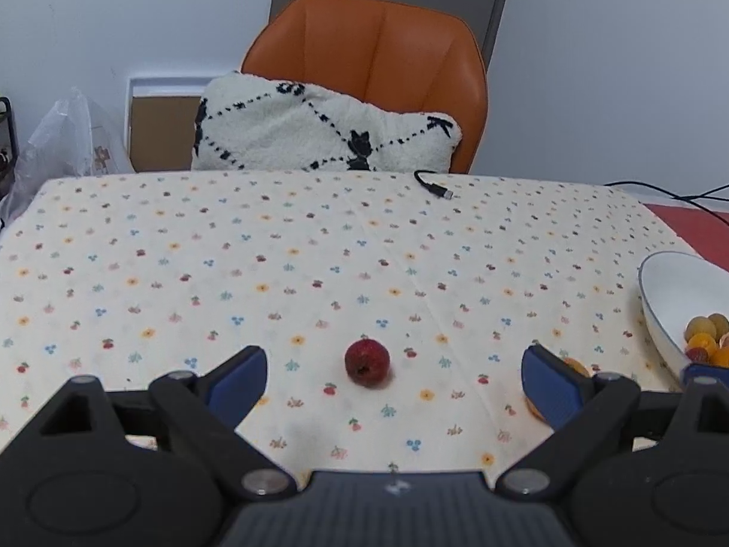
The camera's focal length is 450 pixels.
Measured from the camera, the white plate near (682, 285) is 0.360 meters away.
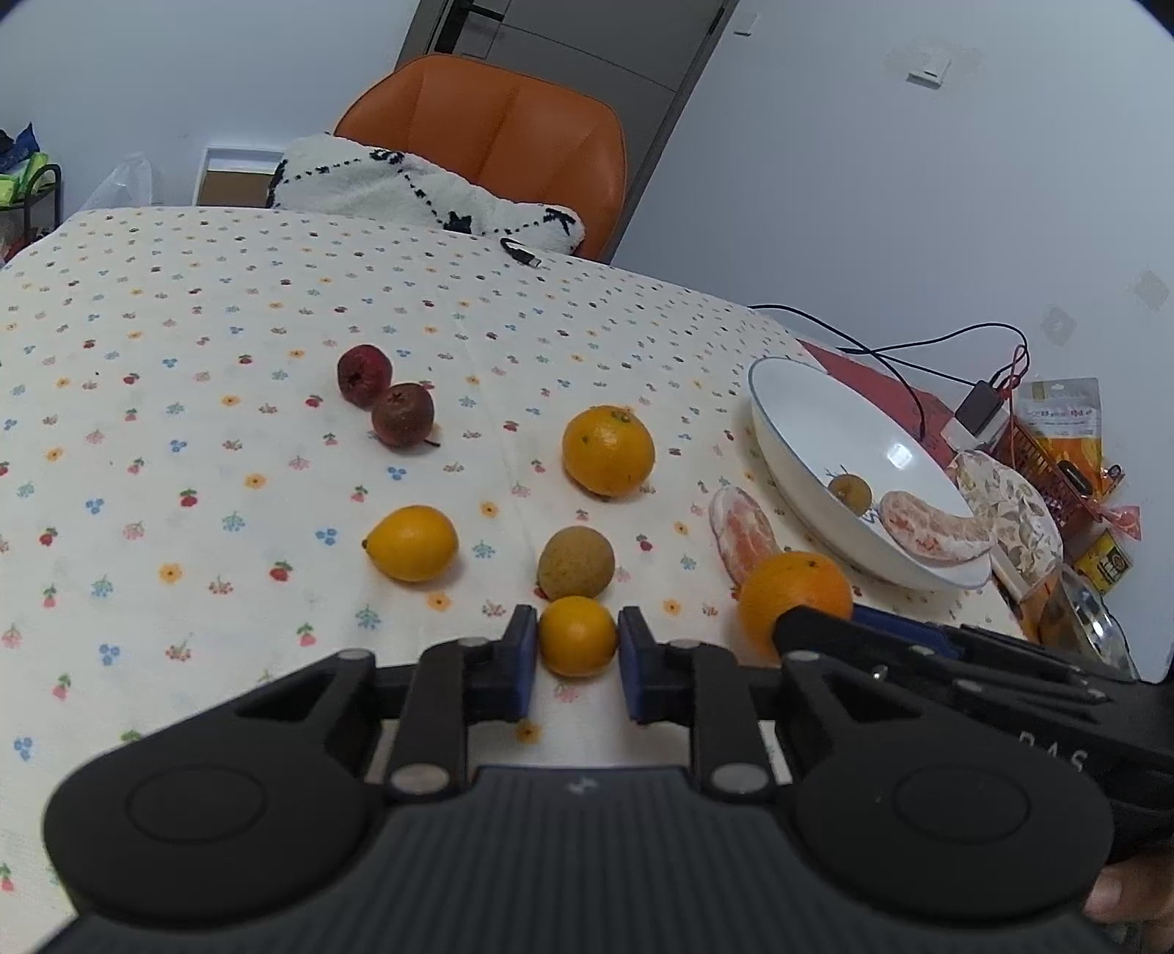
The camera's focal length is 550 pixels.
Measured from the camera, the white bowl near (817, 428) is 0.376 meters away.
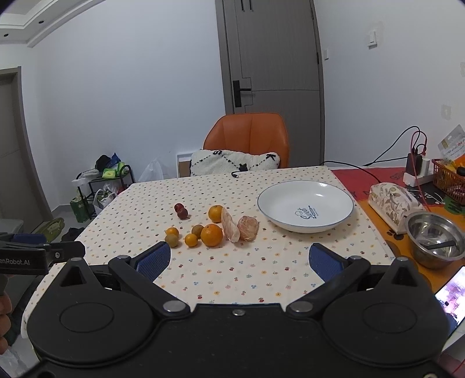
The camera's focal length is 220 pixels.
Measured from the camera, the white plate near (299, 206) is 0.498 meters away.
